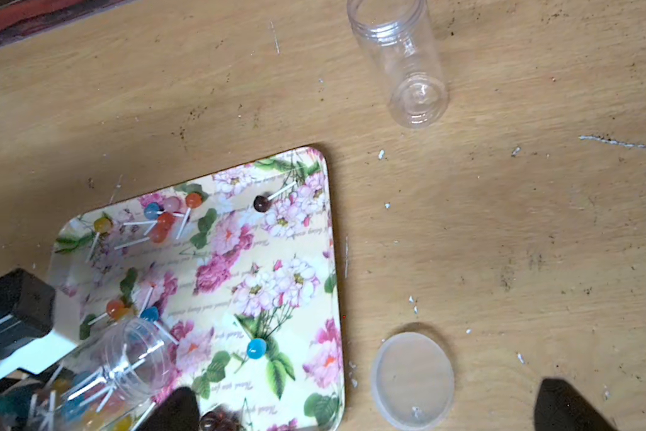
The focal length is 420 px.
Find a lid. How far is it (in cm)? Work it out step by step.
Position in the image: (412, 369)
Endpoints: (371, 381), (453, 381)
Size in the image = 453 - 371 = 82 px
Real size ~ 5.4 cm
Depth = focal length * real size / size in the image = 420 * 5.4 / 82 = 27.7 cm
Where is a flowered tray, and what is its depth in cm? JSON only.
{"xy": [240, 285], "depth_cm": 34.9}
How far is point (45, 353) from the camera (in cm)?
23.6
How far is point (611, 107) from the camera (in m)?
0.319
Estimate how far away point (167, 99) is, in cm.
48.9
